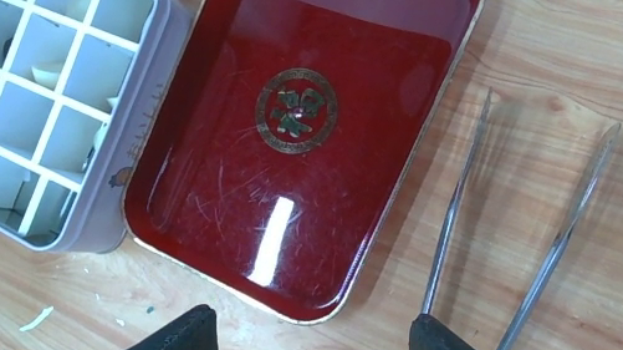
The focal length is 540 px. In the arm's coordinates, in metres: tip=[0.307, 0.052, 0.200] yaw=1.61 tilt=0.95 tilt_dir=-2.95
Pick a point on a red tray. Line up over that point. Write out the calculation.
Red tray: at (328, 40)
Where the gripper would land: (389, 300)
Error right in the image ≈ -0.036 m
Error up in the image ≈ 0.167 m
Image right, in the arm's axes = (cos(yaw), sin(yaw)) = (cos(1.61), sin(1.61)) = (-0.039, 0.999)
Image up, in the arm's axes = (-sin(yaw), cos(yaw)) = (-0.999, -0.039)
Move = error right × image right + error up × image up = -0.036 × (-0.039, 0.999) + 0.167 × (-0.999, -0.039) = (-0.165, -0.042) m
Goal = tip + move = (0.307, 0.052) + (-0.165, -0.042) = (0.142, 0.010) m
Length of the move = √((-0.165)² + (-0.042)²) = 0.170 m
Lined up already (within 0.02 m)? 0.170 ≥ 0.02, so no
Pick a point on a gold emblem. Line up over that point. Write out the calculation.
Gold emblem: at (296, 112)
Where the gripper would land: (389, 300)
Error right in the image ≈ -0.057 m
Error up in the image ≈ 0.121 m
Image right, in the arm's axes = (cos(yaw), sin(yaw)) = (cos(1.61), sin(1.61)) = (-0.039, 0.999)
Image up, in the arm's axes = (-sin(yaw), cos(yaw)) = (-0.999, -0.039)
Move = error right × image right + error up × image up = -0.057 × (-0.039, 0.999) + 0.121 × (-0.999, -0.039) = (-0.119, -0.062) m
Goal = tip + move = (0.307, 0.052) + (-0.119, -0.062) = (0.188, -0.010) m
Length of the move = √((-0.119)² + (-0.062)²) = 0.134 m
Lined up already (within 0.02 m)? 0.134 ≥ 0.02, so no
